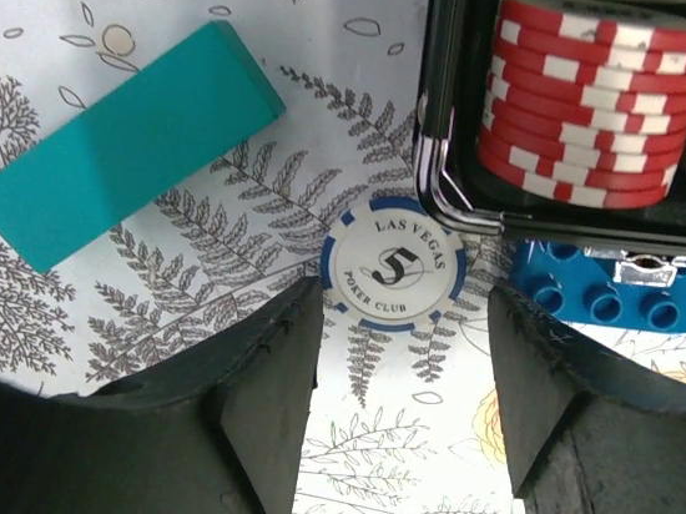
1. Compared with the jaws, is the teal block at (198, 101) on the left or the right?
Left.
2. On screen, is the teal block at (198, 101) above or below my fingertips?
Above.
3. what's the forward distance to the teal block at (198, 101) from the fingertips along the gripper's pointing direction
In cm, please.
1.6 cm.
